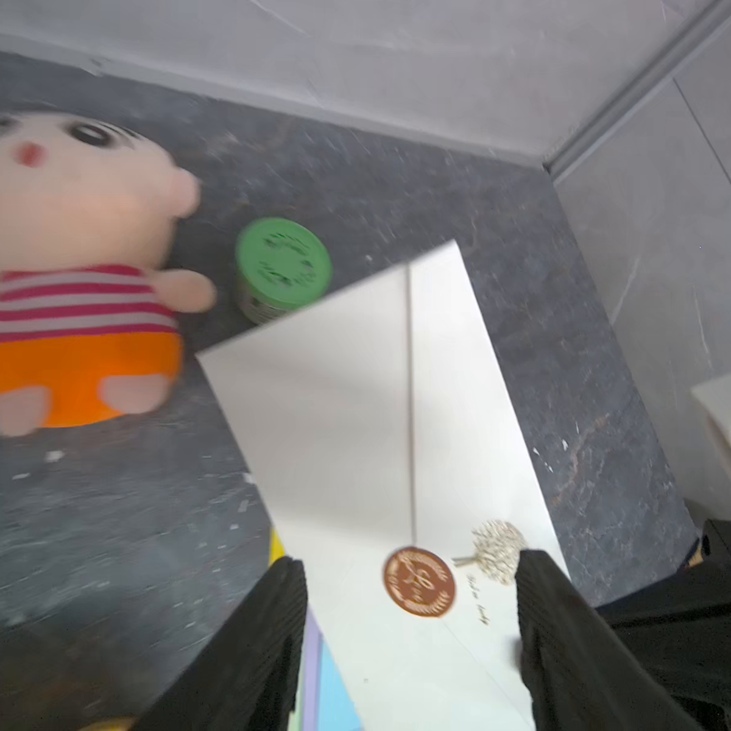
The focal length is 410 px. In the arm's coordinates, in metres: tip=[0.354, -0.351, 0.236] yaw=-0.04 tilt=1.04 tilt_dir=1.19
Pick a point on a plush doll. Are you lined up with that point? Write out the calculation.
Plush doll: at (61, 253)
Spot straight below the gripper: (243, 578)
Error right in the picture ≈ -0.132 m
Error up in the picture ≈ 0.145 m
Picture right, in the arm's axes = (cos(yaw), sin(yaw)) = (cos(-0.04), sin(-0.04)) = (0.999, -0.040)
Picture up, in the arm's axes = (-sin(yaw), cos(yaw)) = (0.040, 0.999)
Move = error right · picture right + error up · picture up = -0.132 · (0.999, -0.040) + 0.145 · (0.040, 0.999) = (-0.126, 0.150) m
Goal = tip + move = (0.354, -0.351) + (-0.126, 0.150) = (0.228, -0.201) m
Length of the move = √((-0.126)² + 0.150²) = 0.196 m
Lined up (within 0.02 m)? 0.196 ≥ 0.02, so no
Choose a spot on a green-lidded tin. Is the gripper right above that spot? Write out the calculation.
Green-lidded tin: at (282, 265)
Spot straight below the gripper: (243, 578)
Error right in the picture ≈ -0.017 m (as if seen from straight overhead; perspective puts the point's pixel right of the landing spot)
Error up in the picture ≈ 0.194 m
Picture right, in the arm's axes = (cos(yaw), sin(yaw)) = (cos(-0.04), sin(-0.04)) = (0.999, -0.040)
Picture up, in the arm's axes = (-sin(yaw), cos(yaw)) = (0.040, 0.999)
Move = error right · picture right + error up · picture up = -0.017 · (0.999, -0.040) + 0.194 · (0.040, 0.999) = (-0.009, 0.194) m
Goal = tip + move = (0.354, -0.351) + (-0.009, 0.194) = (0.345, -0.157) m
Length of the move = √((-0.009)² + 0.194²) = 0.194 m
Lined up (within 0.02 m)? 0.194 ≥ 0.02, so no
